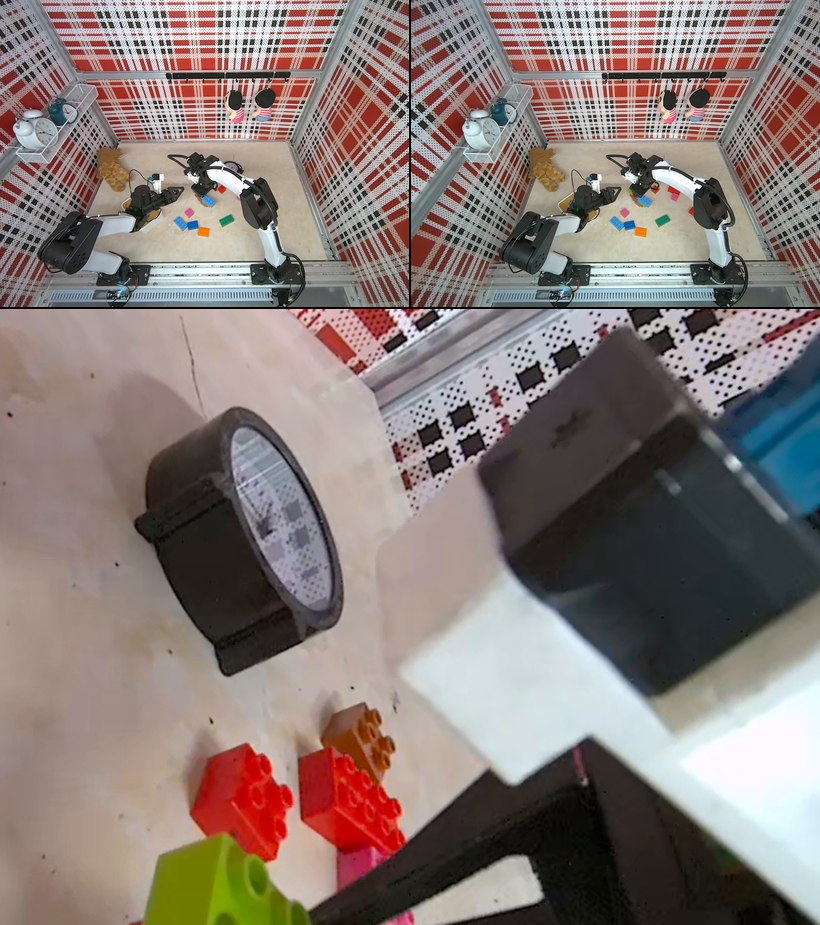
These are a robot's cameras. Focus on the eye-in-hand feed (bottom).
What distance separates the small black clock near (244, 541) from the camera? Answer: about 33.4 cm
I'd like the distance from the camera to pixel (606, 323). Answer: about 83.7 cm
Taking depth into account, what's the distance between the small black clock near (244, 541) and pixel (500, 652)? Answer: about 24.3 cm
